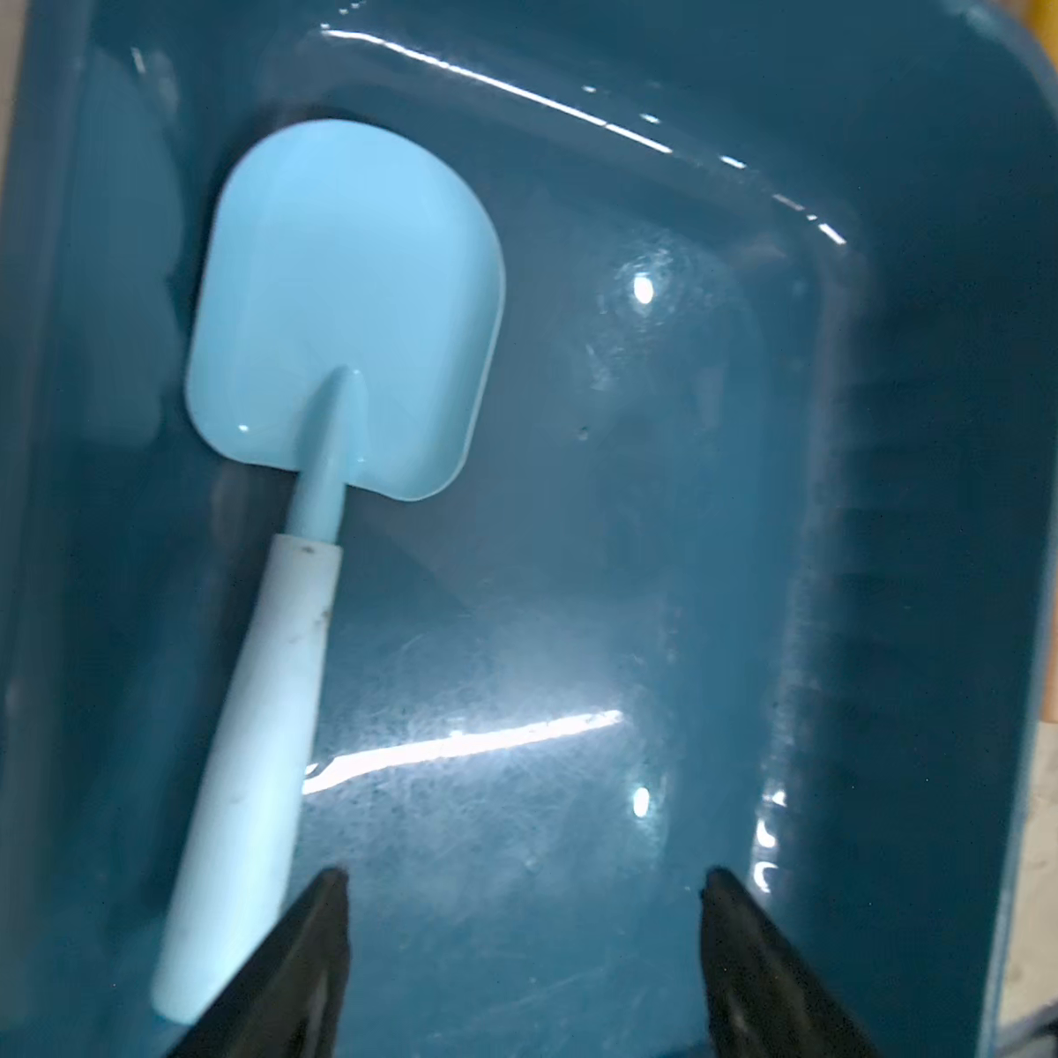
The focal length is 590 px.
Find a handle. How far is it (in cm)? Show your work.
Position in the image: (234, 872)
Edges: (204, 770), (302, 795)
Size in the image = sqrt((302 - 204)^2 + (795 - 770)^2) = 101 px
Actual size: about 2.2 cm
Distance from the camera = focal length * actual size / size in the image = 590 * 2.2 / 101 = 12.9 cm
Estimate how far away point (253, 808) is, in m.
0.131
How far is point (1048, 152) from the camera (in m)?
0.167
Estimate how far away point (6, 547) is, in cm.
8.6
